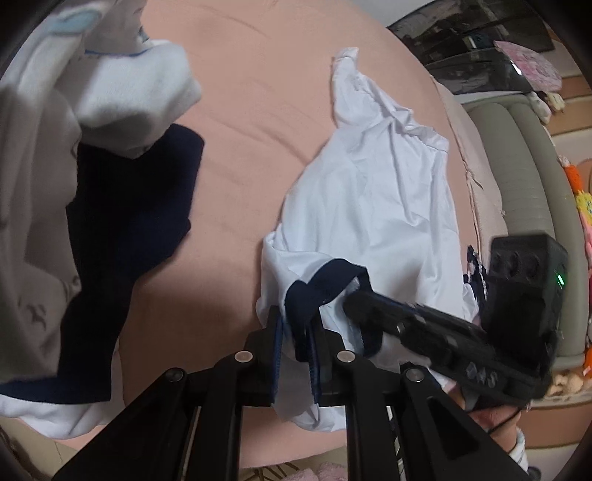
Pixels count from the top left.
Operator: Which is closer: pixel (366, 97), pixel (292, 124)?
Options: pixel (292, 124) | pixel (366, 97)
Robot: pixel (292, 124)
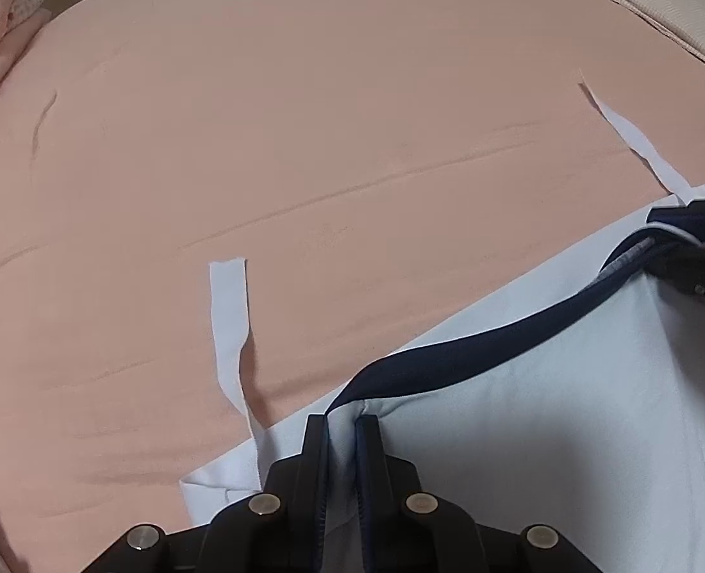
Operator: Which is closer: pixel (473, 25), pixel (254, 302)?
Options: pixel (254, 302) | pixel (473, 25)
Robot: pixel (254, 302)
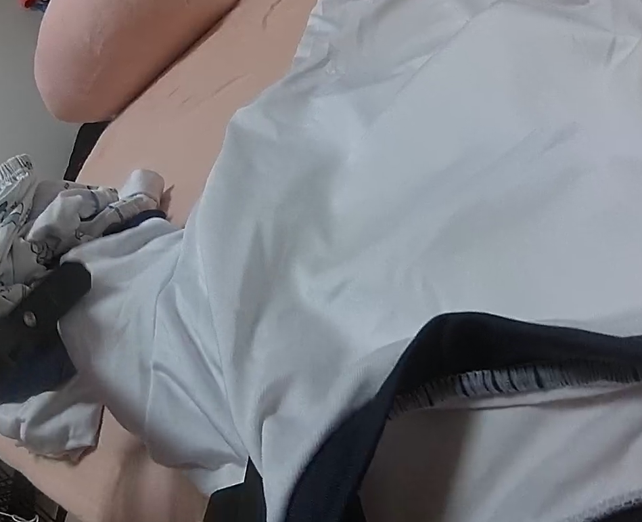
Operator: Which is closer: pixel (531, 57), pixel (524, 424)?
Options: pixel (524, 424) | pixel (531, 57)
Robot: pixel (524, 424)
